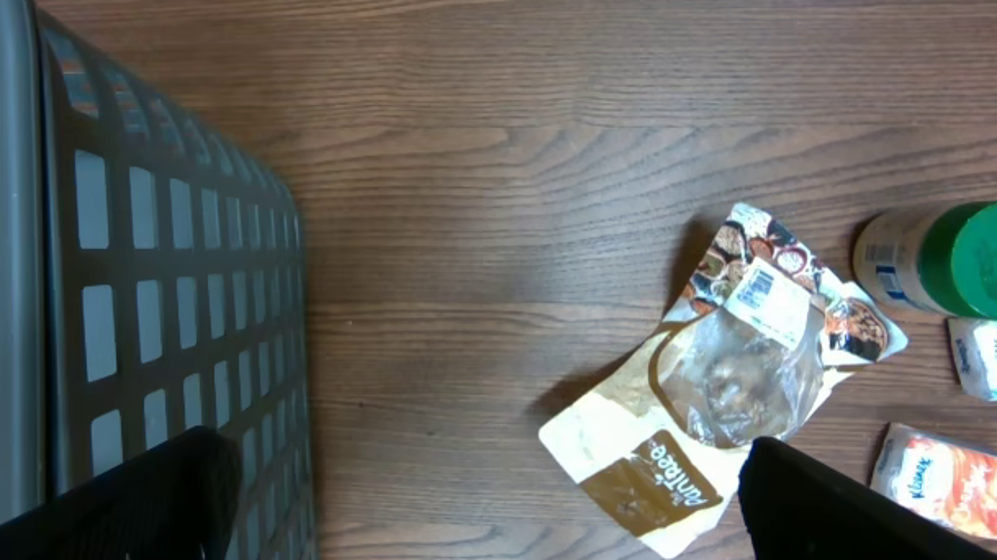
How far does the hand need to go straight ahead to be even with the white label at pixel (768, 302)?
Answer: ~21.0 centimetres.
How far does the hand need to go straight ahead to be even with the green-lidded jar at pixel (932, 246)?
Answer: ~19.9 centimetres.
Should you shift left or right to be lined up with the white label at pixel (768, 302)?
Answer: Right.
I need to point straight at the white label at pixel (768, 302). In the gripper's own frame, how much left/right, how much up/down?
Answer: 17.2 centimetres to the right, 8.5 centimetres down.
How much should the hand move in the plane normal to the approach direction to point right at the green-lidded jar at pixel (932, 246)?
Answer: 24.9 centimetres to the right, 4.4 centimetres down.
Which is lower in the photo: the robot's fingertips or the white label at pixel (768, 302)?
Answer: The robot's fingertips.
